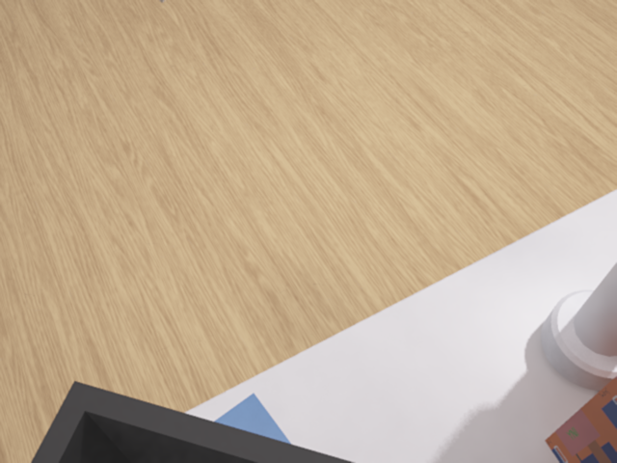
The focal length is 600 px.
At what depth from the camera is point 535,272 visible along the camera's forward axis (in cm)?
57.2

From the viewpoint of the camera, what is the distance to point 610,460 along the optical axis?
40.5 cm

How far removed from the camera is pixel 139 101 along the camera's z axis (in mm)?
1798

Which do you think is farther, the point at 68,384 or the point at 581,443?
the point at 68,384

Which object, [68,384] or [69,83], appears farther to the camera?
[69,83]

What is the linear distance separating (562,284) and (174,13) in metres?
1.834

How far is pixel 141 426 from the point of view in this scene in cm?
26.3

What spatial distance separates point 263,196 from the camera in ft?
5.214

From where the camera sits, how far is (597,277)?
22.42 inches

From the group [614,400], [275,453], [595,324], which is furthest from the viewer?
[595,324]

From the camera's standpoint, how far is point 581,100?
1.812m

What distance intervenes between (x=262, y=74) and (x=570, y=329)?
1533mm

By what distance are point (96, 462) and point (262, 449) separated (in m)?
0.093

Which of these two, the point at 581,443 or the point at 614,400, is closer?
the point at 614,400

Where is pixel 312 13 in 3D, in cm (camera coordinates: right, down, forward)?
(1.5, -75.1, 205.8)

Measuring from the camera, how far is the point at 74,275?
144.3 centimetres

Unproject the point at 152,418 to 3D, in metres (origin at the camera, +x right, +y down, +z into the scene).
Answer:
(-0.069, 0.083, 0.265)

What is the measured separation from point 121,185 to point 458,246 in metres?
0.901

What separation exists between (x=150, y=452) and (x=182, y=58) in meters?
1.778

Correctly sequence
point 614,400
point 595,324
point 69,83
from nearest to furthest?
point 614,400 < point 595,324 < point 69,83

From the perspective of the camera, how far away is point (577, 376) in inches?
19.43

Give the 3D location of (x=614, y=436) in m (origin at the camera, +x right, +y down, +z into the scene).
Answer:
(0.201, 0.135, 0.392)

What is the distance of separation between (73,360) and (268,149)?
752 millimetres
